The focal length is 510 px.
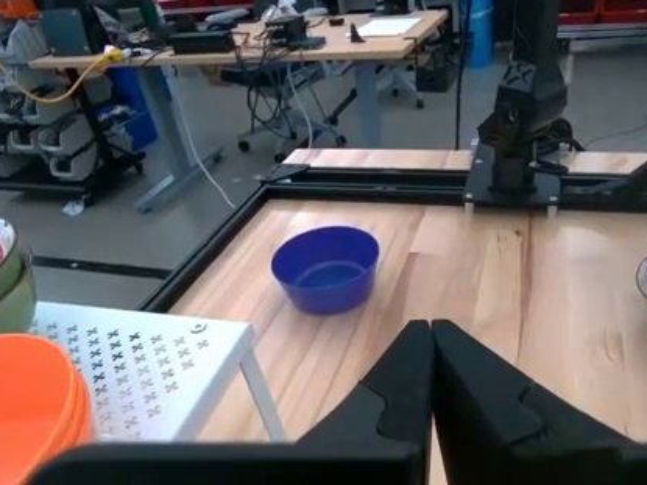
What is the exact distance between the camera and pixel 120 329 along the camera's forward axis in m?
0.334

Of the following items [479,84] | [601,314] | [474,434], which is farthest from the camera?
[479,84]

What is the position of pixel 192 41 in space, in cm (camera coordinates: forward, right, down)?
(236.3, -57.4, -89.6)

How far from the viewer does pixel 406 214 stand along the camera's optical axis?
0.700 metres

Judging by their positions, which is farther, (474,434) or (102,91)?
(102,91)

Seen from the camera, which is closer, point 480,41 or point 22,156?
point 22,156

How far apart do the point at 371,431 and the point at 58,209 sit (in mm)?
3497

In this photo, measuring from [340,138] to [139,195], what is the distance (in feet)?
4.200

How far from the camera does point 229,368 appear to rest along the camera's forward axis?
0.297 m

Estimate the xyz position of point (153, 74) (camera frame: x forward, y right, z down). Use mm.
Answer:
(2989, -938, -941)

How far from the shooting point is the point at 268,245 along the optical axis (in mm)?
692

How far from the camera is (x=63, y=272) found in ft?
8.391

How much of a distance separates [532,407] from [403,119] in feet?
11.670

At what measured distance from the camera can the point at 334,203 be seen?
29.99 inches

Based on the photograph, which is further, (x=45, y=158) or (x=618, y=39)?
(x=618, y=39)

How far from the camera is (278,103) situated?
311.7cm

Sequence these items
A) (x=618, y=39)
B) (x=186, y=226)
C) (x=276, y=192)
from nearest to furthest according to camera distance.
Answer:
(x=276, y=192) < (x=186, y=226) < (x=618, y=39)

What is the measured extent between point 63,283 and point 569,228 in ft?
7.883

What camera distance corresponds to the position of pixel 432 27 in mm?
2114

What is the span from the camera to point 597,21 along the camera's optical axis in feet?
14.130

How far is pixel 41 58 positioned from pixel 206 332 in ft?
9.707

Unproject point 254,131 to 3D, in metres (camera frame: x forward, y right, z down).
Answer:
(3.581, -0.458, -0.758)

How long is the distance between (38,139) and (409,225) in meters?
2.997
